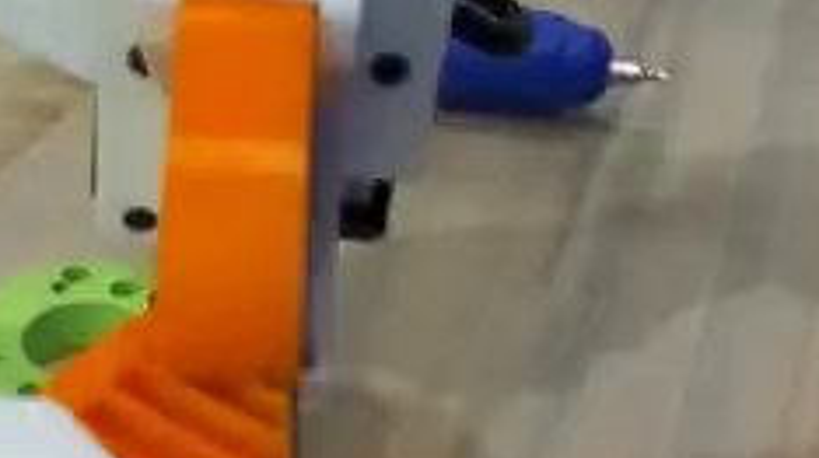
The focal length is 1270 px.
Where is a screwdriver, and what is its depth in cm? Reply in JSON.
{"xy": [558, 61], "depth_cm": 54.9}
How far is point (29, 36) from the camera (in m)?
0.283
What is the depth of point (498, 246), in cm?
49.6
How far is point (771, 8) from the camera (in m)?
0.683
